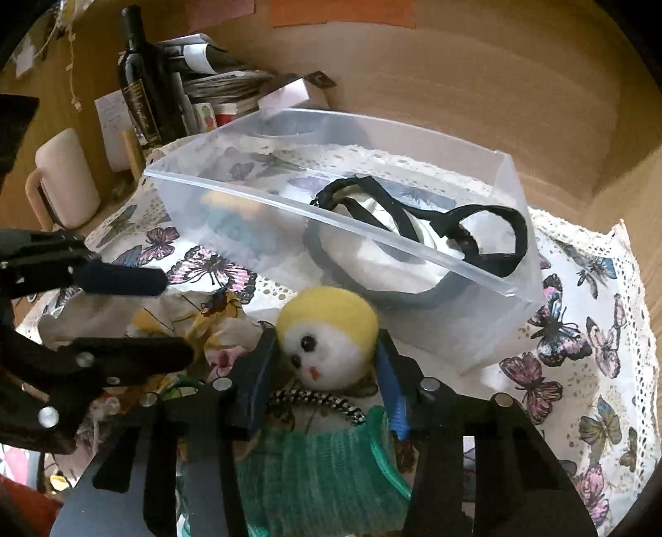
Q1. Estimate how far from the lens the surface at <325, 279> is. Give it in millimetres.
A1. It's about 132 millimetres away.

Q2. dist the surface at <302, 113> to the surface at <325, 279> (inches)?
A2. It comes to 7.4 inches.

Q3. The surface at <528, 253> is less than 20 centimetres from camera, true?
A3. Yes.

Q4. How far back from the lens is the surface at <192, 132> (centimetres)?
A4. Around 27.0 centimetres.

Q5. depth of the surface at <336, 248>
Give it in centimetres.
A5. Estimated at 10.9 centimetres.

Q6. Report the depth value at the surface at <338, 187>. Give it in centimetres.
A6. Maybe 17.1 centimetres.

